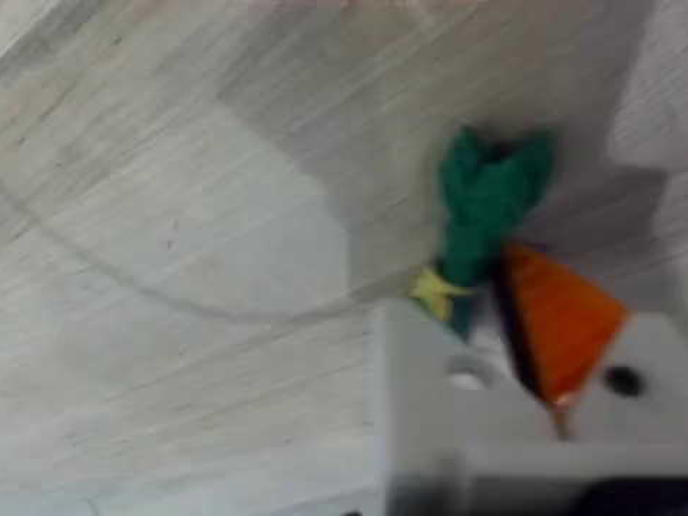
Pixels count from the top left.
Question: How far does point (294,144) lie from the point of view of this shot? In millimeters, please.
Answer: 175 mm

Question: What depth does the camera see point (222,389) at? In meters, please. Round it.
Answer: 0.24 m

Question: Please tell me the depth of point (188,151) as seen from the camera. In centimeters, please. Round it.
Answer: 18 cm

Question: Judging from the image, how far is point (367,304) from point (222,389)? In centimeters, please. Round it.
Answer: 9 cm

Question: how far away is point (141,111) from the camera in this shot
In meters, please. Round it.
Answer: 0.17 m

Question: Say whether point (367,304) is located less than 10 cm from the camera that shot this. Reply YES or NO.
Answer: NO

